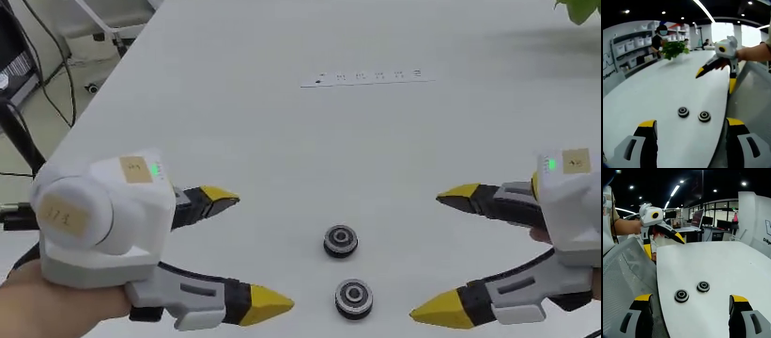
Q: what is distance of the point at column 668, row 263 to the camera
Give it in cm. Format: JSON
A: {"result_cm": 36.8}
Q: What is the depth value of the point at column 680, row 260, in cm? Format: JSON
A: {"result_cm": 40.2}
Q: Give the 3D distance separating the point at column 662, row 218 and the point at column 749, row 231. Give it in cm. Format: JSON
A: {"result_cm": 216.0}
Q: Could you estimate how far the point at column 726, row 277 is from the camera, in cm? Format: JSON
A: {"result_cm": 28.4}
Q: Please estimate how far the point at column 668, row 263 lies from the point at column 642, row 210. Give it in cm. Format: JSON
A: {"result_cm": 27.5}
Q: Tell me how far into the scene the point at column 660, row 226 sits, measured from the camera. Give it in cm. Format: JSON
A: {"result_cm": 24.1}
Q: Please tell me the depth of the point at column 642, row 210 as seen from the camera. Give it in cm. Format: JSON
A: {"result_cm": 18.2}
Q: The point at column 749, row 231 vs the point at column 662, row 218: is the first one farther from the camera? Format: JSON
A: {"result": true}
